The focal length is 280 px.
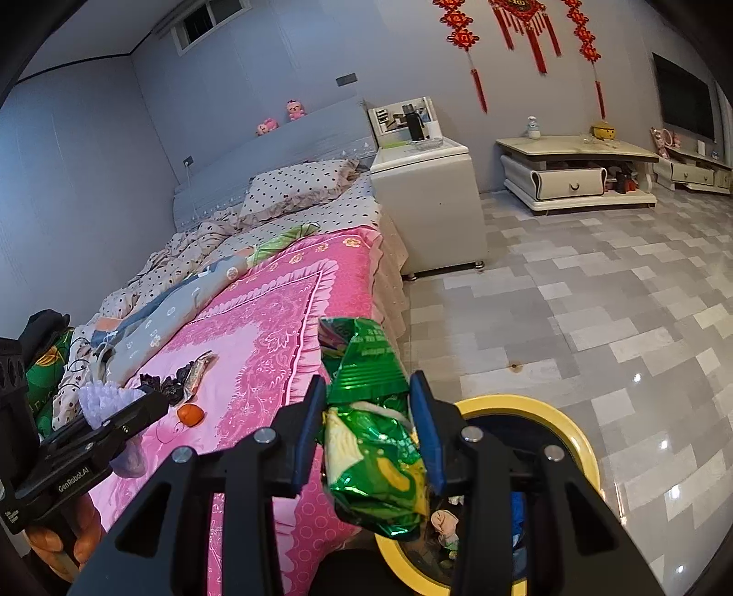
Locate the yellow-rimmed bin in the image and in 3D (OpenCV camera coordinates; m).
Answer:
(572,435), at (0.249, 0.148, 0.248)

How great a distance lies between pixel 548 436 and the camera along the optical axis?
0.282 m

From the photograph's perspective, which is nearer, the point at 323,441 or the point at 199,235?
the point at 323,441

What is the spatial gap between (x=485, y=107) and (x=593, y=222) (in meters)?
1.214

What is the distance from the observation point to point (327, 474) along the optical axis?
0.080 meters

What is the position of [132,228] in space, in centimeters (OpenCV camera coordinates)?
(-200.5, -72.0, 171.2)

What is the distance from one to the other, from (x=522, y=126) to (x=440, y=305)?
1.841 meters

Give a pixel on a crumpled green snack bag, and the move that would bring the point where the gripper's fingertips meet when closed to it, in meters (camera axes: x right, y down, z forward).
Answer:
(371, 426), offset (0.001, 0.003, -0.038)

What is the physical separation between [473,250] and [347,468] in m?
1.348

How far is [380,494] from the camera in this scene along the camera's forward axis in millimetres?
72

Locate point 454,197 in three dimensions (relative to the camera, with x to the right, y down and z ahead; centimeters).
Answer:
(38.6, -50.2, 111.6)

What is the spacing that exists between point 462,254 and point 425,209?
0.301 m

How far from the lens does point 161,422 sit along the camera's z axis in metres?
0.454

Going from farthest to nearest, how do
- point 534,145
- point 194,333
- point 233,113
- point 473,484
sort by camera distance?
point 233,113, point 534,145, point 194,333, point 473,484

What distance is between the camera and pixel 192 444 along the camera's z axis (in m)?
0.372

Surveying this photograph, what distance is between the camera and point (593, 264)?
3.470 ft

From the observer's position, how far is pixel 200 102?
172.6 centimetres

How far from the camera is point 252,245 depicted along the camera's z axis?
4.425 feet

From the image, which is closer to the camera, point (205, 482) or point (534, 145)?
point (205, 482)
